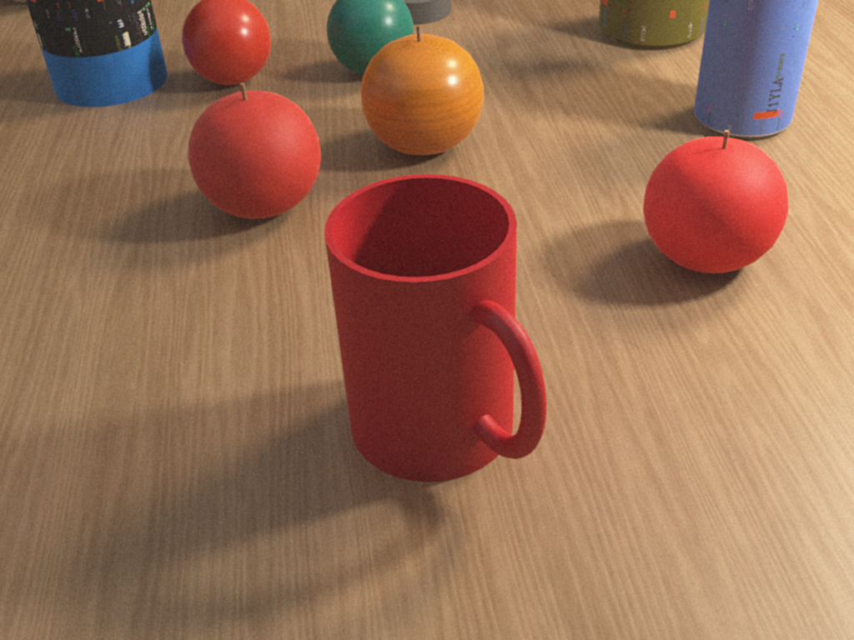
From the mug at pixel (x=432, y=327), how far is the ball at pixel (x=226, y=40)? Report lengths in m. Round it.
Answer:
0.42 meters
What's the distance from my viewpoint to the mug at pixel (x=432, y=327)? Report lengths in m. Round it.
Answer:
0.37 meters
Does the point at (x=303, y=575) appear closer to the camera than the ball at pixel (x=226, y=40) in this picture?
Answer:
Yes
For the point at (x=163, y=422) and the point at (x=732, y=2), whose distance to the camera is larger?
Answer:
The point at (x=732, y=2)
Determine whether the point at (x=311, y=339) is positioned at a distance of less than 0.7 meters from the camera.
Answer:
Yes
